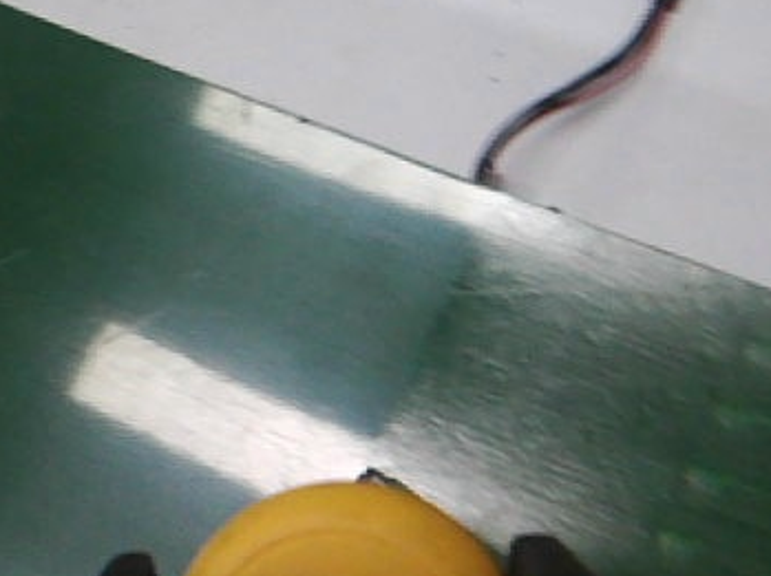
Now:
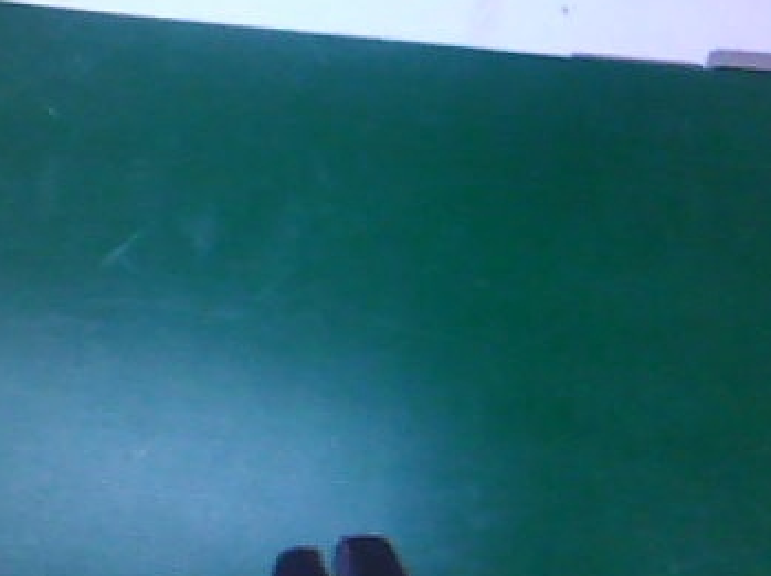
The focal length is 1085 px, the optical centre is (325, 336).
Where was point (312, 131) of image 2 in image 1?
out of view
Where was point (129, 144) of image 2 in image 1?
out of view
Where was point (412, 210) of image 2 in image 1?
out of view
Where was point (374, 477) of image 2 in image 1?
out of view
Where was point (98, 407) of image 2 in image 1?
out of view
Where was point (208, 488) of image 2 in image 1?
out of view
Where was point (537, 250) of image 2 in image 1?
out of view
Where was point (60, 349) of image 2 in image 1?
out of view
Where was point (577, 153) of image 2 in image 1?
out of view
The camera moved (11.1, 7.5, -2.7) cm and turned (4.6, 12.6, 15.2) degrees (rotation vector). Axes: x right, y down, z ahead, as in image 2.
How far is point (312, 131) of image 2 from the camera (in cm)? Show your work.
Same point in image 1: out of view, so can't triangulate
Depth by eye ≈ 26.8 cm
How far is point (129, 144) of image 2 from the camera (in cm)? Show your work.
Same point in image 1: out of view, so can't triangulate
Depth by eye ≈ 26.9 cm
